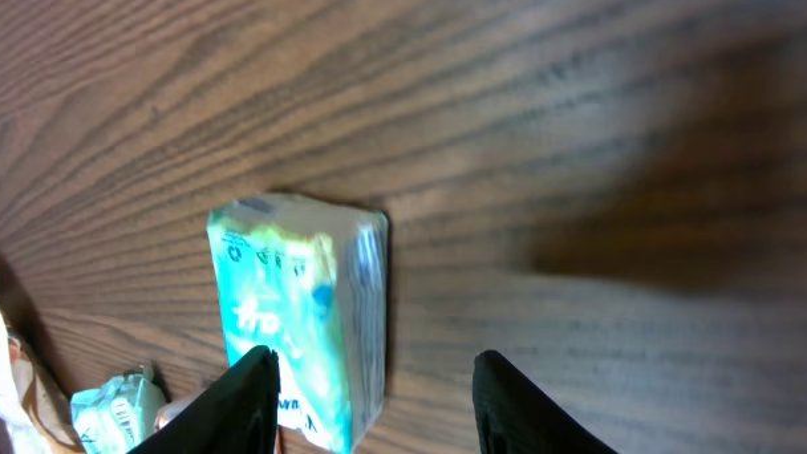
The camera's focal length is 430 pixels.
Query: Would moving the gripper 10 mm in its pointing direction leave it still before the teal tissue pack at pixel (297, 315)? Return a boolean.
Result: True
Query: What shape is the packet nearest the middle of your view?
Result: It is roughly rectangular.
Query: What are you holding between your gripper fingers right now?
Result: Nothing
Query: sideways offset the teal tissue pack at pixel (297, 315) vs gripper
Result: Left by 25 mm.
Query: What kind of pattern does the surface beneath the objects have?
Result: Wood grain streaks
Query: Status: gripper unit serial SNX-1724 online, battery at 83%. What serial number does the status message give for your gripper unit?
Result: The gripper unit's serial number is SNX-1724.
